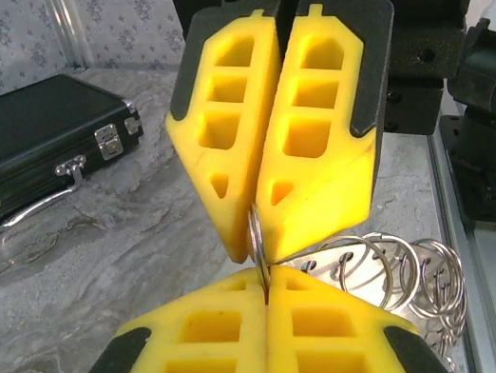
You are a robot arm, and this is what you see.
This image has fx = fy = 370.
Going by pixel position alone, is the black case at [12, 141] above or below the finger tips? above
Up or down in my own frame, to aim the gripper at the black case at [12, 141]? down
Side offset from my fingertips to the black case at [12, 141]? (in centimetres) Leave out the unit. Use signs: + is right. -27.8
